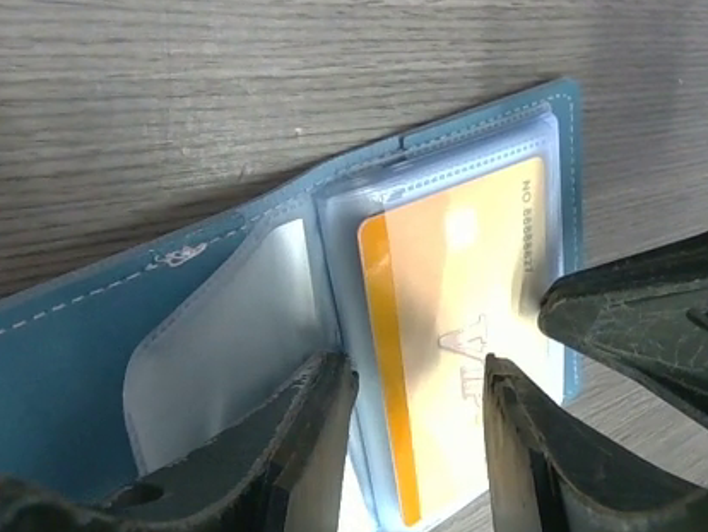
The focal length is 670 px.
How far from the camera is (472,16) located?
0.151 meters

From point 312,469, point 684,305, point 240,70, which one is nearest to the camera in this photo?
point 312,469

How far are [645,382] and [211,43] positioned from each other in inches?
4.93

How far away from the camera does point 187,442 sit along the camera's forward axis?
0.131 m

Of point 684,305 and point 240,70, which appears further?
point 684,305

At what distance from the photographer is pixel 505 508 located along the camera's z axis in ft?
0.349

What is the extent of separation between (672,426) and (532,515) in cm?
23.6

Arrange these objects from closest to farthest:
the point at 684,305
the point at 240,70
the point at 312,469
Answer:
the point at 312,469, the point at 240,70, the point at 684,305

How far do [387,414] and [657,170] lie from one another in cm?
12.8

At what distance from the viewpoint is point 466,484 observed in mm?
176

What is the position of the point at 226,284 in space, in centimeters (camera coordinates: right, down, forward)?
(-2.4, 0.4, 13.0)

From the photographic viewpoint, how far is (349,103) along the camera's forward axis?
140 millimetres

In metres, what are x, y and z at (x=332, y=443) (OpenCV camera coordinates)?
(-0.004, 0.034, 0.130)

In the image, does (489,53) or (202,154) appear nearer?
(202,154)

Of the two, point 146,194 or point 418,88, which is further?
point 418,88

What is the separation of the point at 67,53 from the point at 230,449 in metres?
0.066

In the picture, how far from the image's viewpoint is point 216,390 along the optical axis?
0.437 feet

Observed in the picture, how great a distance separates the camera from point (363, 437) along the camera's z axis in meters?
0.157

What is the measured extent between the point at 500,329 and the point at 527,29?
7.4cm

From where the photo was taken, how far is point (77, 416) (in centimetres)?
12.3

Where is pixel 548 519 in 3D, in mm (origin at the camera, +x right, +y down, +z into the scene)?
(22, 28, 72)

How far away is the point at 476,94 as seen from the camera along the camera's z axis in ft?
0.521

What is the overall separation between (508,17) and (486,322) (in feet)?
0.240
